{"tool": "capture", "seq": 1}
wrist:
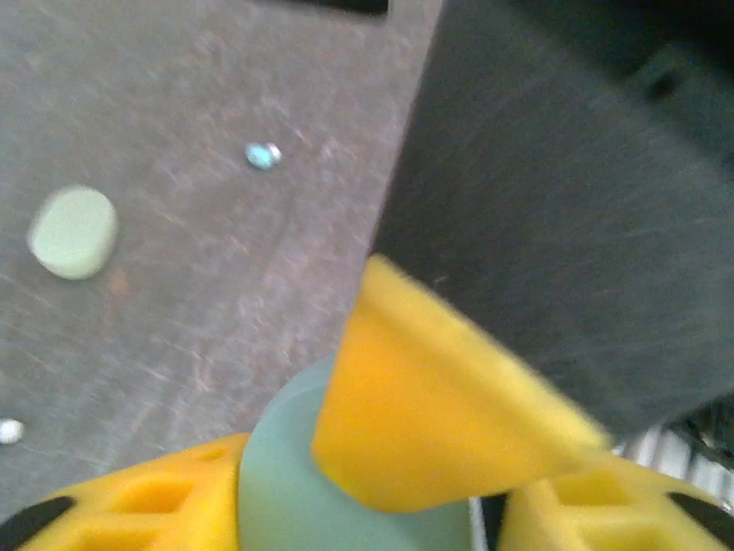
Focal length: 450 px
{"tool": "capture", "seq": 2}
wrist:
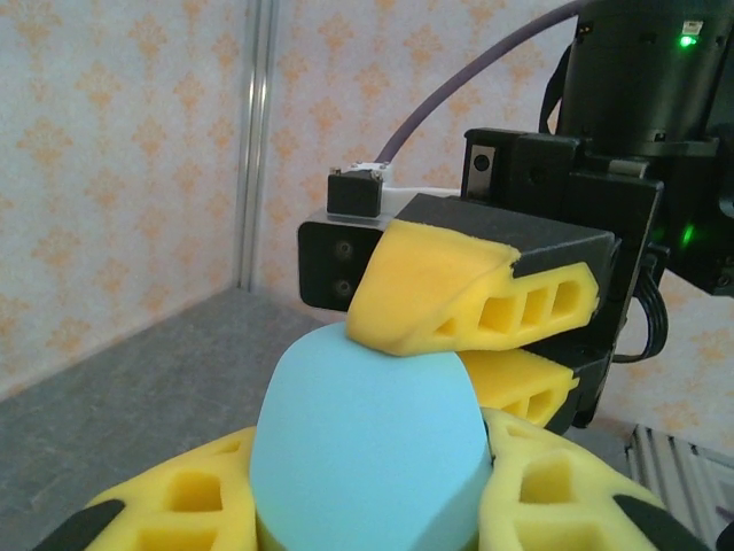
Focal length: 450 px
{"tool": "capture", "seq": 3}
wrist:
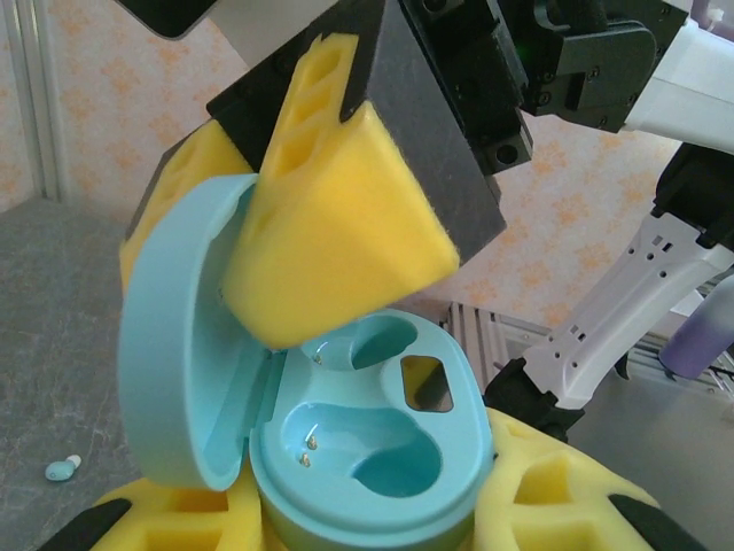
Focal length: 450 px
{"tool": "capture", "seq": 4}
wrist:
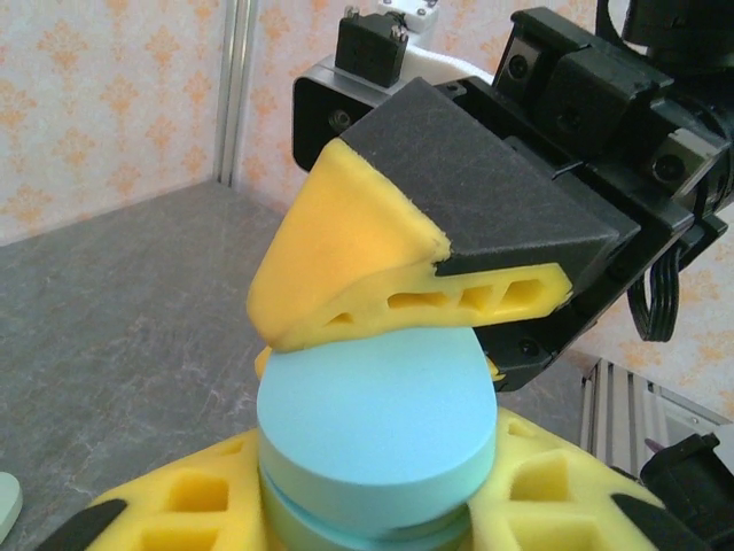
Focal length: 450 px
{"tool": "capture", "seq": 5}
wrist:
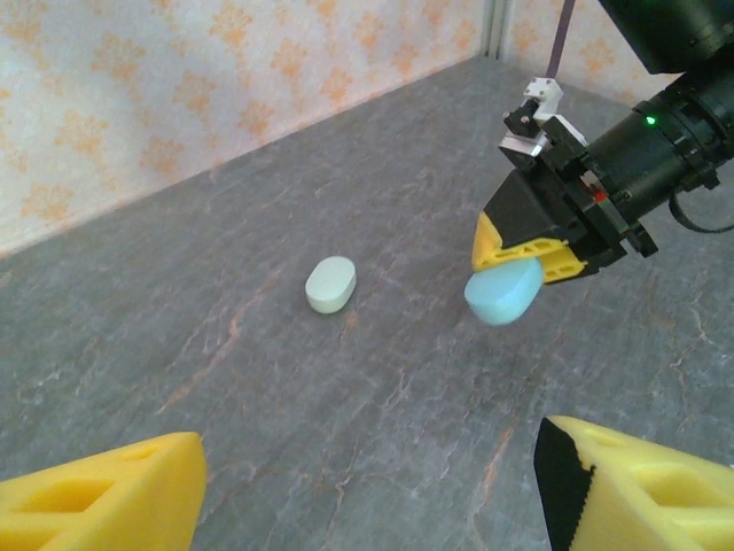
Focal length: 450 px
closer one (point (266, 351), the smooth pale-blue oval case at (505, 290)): smooth pale-blue oval case at (505, 290)
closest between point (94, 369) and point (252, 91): point (94, 369)
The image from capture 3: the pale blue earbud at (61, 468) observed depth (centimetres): 40
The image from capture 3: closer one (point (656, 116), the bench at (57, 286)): point (656, 116)
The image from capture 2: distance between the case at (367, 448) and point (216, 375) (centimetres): 60
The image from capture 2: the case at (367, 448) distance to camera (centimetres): 7
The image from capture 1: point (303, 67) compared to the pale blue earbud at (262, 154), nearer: pale blue earbud at (262, 154)
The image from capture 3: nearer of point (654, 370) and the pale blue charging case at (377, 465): pale blue charging case at (377, 465)
